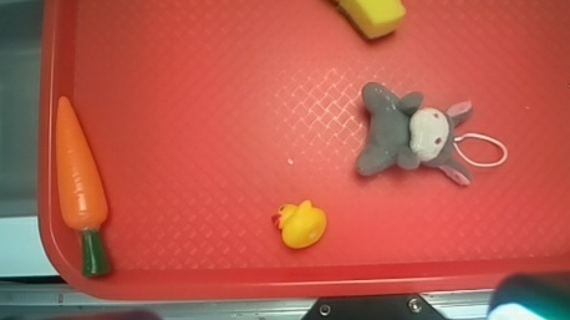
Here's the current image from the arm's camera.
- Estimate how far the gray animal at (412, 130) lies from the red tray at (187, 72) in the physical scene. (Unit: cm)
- I get 16.6 cm.
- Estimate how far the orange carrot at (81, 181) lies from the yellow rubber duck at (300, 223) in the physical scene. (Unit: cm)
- I get 15.1 cm.
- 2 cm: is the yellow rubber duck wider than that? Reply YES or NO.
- YES
